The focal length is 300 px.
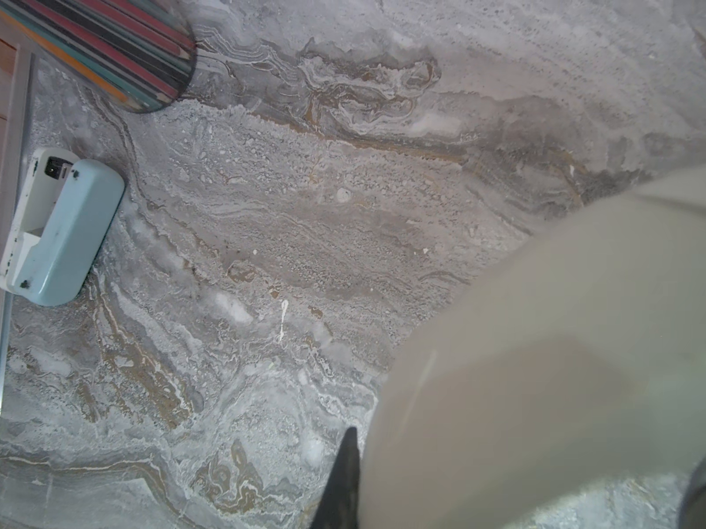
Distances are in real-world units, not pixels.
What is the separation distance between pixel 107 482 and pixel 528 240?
1.162ft

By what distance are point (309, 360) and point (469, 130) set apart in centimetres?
19.2

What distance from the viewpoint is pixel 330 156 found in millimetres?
223

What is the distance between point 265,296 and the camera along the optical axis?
224 millimetres

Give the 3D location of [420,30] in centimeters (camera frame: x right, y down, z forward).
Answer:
(5.0, -15.9, 21.8)

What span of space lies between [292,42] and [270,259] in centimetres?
15.6

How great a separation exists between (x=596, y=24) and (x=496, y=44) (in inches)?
2.66

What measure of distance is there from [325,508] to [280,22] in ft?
0.94

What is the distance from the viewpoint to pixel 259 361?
222 millimetres

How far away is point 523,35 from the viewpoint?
0.21 meters

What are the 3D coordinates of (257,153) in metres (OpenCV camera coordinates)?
(-0.071, -0.078, 0.232)

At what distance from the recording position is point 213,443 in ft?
0.73

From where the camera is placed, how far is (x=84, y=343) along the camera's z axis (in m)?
0.25

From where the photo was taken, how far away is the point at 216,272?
0.760 ft

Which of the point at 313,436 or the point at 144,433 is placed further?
the point at 144,433

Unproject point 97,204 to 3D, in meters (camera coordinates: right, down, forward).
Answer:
(-0.186, -0.041, 0.231)

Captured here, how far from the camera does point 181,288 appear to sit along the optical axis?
0.23 metres

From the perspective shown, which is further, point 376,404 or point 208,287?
point 208,287

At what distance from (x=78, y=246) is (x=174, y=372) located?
11.1 cm

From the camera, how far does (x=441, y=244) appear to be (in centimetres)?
20.6
